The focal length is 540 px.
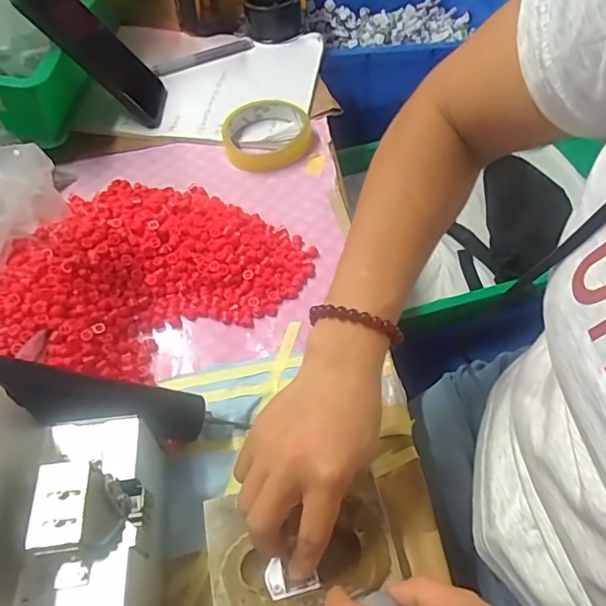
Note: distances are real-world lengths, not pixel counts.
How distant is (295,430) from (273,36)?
0.593 m

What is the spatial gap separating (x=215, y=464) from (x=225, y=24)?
62.5cm

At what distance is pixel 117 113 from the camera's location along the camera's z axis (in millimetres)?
638

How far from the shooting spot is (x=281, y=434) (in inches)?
12.10

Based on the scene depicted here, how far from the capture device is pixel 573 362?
8.93 inches

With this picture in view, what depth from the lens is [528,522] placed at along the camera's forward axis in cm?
34.4

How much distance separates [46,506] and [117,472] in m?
0.055

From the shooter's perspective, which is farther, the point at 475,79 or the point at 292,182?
the point at 292,182

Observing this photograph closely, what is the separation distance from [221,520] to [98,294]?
0.745ft

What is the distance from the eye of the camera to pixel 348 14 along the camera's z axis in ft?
4.380

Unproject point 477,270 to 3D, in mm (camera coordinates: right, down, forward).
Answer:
(284, -50, 857)

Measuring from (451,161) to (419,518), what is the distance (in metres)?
0.241

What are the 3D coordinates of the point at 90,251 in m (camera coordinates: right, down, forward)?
(-0.181, -0.043, 0.486)

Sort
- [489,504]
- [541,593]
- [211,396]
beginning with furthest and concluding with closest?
[211,396], [489,504], [541,593]

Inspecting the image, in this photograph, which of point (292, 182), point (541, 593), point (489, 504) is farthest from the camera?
point (292, 182)

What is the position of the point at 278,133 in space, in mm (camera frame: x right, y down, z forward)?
(-24, -183, 602)

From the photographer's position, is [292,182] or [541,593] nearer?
[541,593]

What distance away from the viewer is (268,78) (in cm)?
70.8

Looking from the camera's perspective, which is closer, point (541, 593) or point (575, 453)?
point (575, 453)

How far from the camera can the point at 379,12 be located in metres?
1.341

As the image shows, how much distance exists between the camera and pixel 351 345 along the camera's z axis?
324 mm

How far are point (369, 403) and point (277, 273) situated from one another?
203 mm

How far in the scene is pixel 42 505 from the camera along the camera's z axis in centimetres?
28.7
